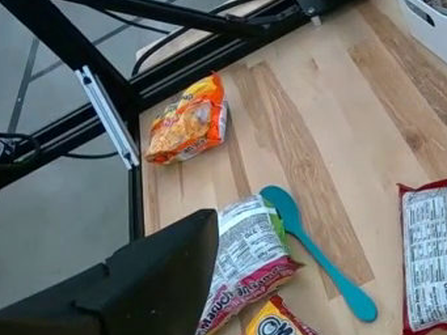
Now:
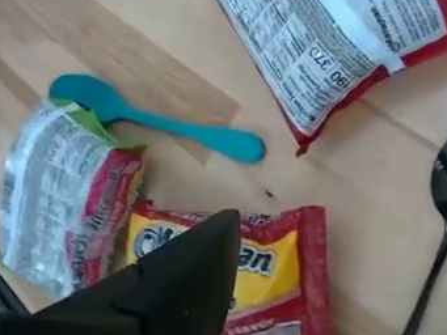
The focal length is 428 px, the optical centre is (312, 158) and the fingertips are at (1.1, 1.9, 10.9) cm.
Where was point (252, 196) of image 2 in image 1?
out of view
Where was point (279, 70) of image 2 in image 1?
[418, 279]
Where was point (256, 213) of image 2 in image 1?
out of view
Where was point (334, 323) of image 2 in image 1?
out of view
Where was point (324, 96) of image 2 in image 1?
[438, 314]
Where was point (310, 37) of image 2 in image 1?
out of view
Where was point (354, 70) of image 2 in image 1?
out of view
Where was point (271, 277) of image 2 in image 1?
out of view
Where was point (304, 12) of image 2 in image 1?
out of view
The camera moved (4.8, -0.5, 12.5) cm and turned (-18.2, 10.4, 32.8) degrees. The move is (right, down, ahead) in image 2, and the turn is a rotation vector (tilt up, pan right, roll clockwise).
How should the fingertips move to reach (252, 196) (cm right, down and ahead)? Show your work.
Same point in image 1: out of view, so can't triangulate
Estimated depth ≈ 26.3 cm
Right of the camera = (x − centre x) × depth / focal length = (252 − 312) × 26.3 / 428 = -3.7 cm
Down from the camera = (y − centre y) × depth / focal length = (196 − 158) × 26.3 / 428 = 2.3 cm
From the fingertips = (right, down, depth) − fingertips = (-3.7, 2.3, 26.3) − (1.1, 1.9, 10.9) = (-4.8, 0.4, 15.4) cm
Between the fingers? no
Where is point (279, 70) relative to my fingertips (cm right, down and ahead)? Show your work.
Same point in image 1: (418, 279)
Lens distortion: small
Corrected for the turn = (418, 279) rotated by (18.2, -10.4, -32.8) degrees = (349, 94)
Parallax in x = 349 − 279 = 70 px
Pixels from centre = 349 − 312 = 37 px
Depth = (focal length × move right − pixels from centre × move ahead) / parallax = (428 × 4.8 − 37 × 12.5) / 70 = (2054.4 − 462.5) / 70 = 1591.9 / 70 = 22.7 cm
Right of the camera = (x − centre x) × depth / focal length = (279 − 312) × 22.7 / 428 = -1.8 cm
Down from the camera = (y − centre y) × depth / focal length = (70 − 158) × 22.7 / 428 = -4.7 cm
From the fingertips = (right, down, depth) − fingertips = (-1.8, -4.7, 22.7) − (1.1, 1.9, 10.9) = (-2.9, -6.6, 11.8) cm
Between the fingers? no
